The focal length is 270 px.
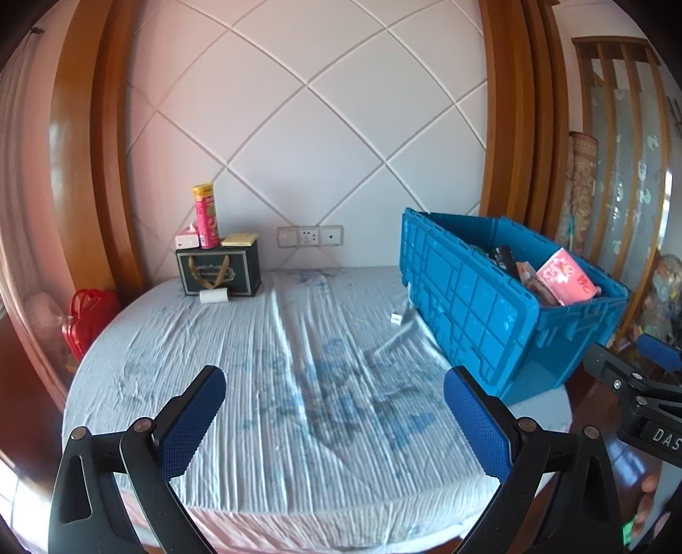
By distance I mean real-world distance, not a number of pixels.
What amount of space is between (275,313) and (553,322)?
683 mm

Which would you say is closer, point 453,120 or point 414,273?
point 414,273

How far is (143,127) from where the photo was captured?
0.670 metres

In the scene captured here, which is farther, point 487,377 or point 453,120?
point 453,120

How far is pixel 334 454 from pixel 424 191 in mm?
927

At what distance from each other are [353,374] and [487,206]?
32.55 inches

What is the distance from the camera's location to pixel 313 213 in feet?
3.093

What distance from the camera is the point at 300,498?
0.983 ft

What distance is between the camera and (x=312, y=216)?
0.948m

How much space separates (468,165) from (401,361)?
2.755 feet

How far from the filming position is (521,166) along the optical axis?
0.811 meters

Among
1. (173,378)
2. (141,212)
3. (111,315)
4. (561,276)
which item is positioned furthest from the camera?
(141,212)

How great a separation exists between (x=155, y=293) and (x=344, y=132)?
90.7 cm

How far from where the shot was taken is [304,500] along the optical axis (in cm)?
29.7

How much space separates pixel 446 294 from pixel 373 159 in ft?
1.945

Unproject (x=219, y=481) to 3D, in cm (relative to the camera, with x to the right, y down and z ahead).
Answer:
(-19.8, 33.1, 30.5)

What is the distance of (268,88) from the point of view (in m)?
0.718

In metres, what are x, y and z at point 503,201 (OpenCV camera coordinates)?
(0.662, -0.315, 0.911)

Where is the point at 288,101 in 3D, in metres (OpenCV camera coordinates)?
(-0.172, -0.600, 0.753)

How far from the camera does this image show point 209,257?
2.459ft

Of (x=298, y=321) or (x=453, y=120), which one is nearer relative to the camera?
(x=298, y=321)

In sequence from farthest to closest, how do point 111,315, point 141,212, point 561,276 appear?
point 141,212
point 111,315
point 561,276

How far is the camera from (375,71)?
739 millimetres
